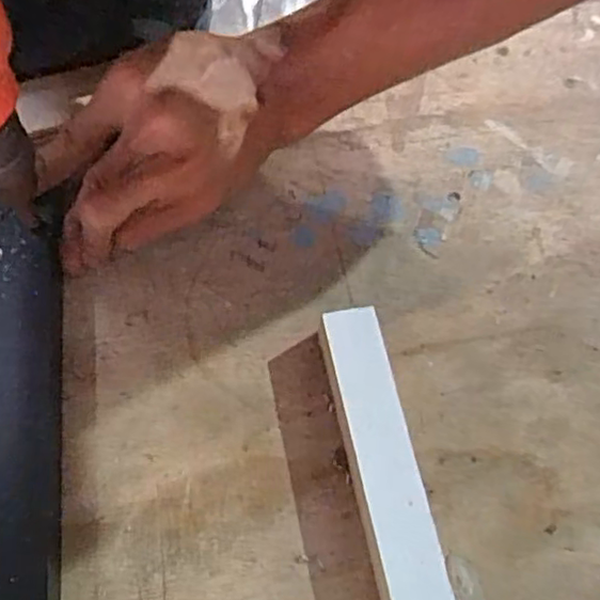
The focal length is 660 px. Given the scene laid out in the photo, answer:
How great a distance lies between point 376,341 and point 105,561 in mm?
158

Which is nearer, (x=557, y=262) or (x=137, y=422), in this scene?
(x=137, y=422)

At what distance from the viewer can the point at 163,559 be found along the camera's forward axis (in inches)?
10.73

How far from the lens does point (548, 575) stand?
0.939 feet

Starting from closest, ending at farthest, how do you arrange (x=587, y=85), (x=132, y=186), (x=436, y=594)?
(x=436, y=594), (x=132, y=186), (x=587, y=85)

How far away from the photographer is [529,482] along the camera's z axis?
12.08 inches

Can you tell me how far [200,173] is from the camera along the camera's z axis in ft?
1.017

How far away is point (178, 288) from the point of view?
0.341 meters

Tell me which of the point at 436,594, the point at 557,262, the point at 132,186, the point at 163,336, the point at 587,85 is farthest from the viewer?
the point at 587,85

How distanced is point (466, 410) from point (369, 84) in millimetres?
162

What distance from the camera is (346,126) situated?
400 millimetres

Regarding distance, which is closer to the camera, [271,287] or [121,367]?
[121,367]

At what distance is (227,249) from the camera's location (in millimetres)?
356

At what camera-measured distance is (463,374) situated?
0.330 meters

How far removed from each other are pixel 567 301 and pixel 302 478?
0.531 feet

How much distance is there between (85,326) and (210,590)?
0.143 meters

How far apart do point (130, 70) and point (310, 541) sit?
219 mm

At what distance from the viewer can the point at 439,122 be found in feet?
1.331

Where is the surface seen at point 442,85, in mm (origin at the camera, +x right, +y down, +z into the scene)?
(78, -119, 419)

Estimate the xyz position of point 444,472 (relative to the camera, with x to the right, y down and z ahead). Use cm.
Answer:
(6.5, 7.9, 30.6)

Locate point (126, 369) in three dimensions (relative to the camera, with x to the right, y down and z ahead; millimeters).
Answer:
(-85, 34, 315)

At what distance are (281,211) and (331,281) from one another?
50 millimetres

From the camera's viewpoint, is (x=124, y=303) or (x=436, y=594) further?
(x=124, y=303)
